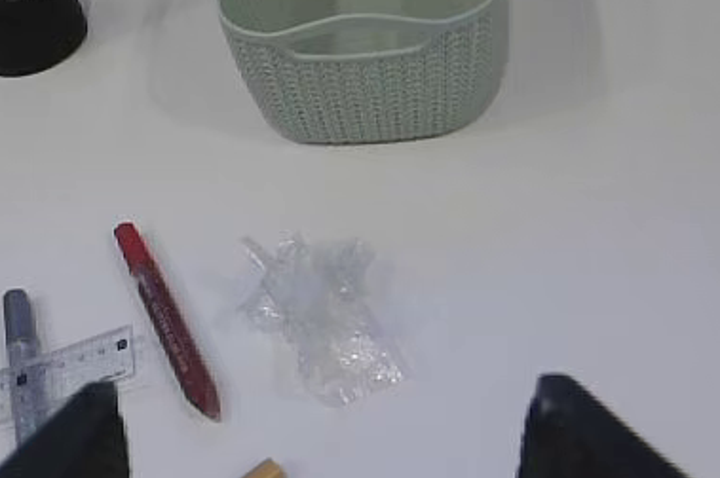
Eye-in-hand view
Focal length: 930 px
Query: From the tips of the fingers, how far is it to the crumpled plastic sheet located at (322, 315) (m)? Round it. Answer in a sentence.
Result: The gap between the jaw tips and the crumpled plastic sheet located at (322, 315) is about 0.33m.
